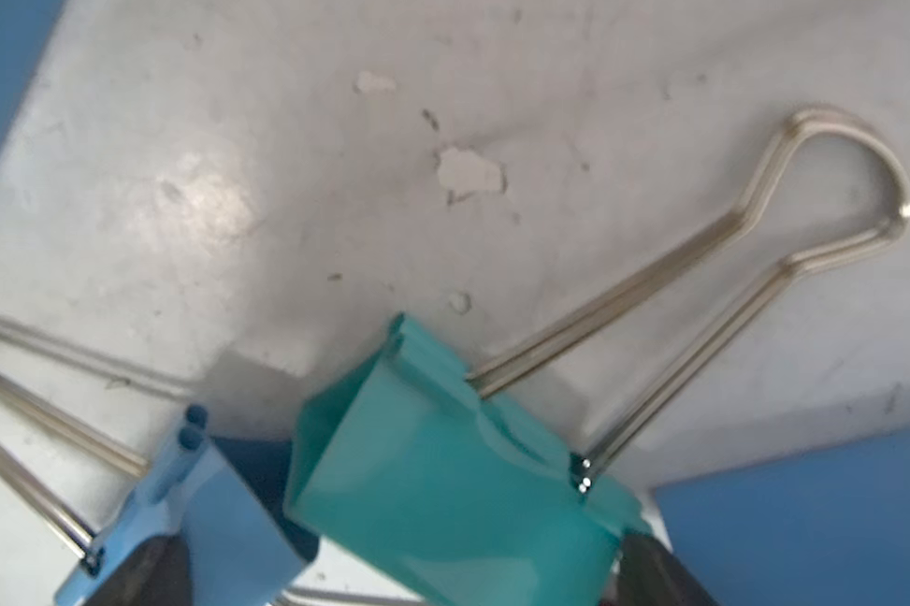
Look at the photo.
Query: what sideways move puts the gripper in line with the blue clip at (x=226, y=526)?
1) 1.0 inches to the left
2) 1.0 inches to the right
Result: 1)
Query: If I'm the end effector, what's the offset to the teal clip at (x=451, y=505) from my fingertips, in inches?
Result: 0.2 inches to the right, 0.6 inches up, 0.1 inches back.
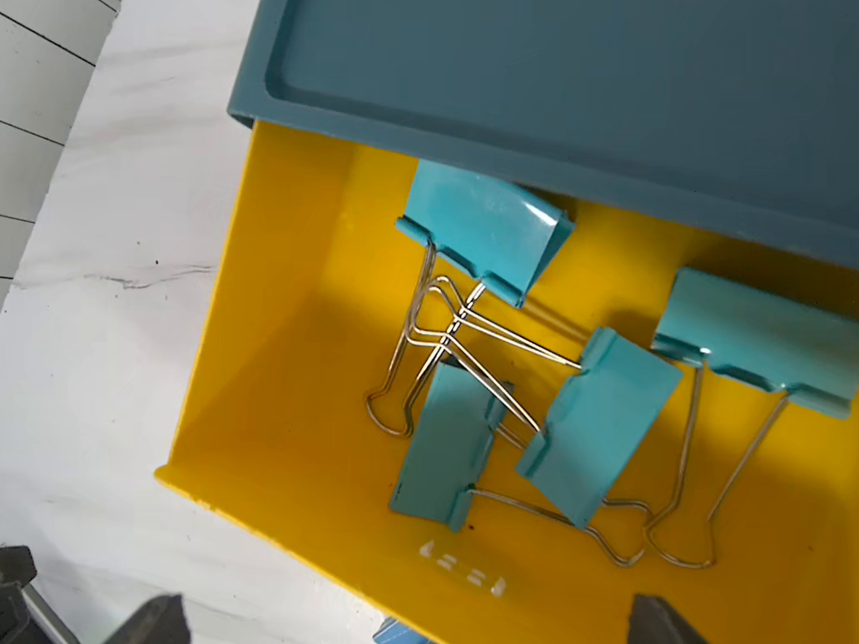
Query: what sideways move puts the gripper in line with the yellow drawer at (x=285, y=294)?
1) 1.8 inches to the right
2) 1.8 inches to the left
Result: 2)
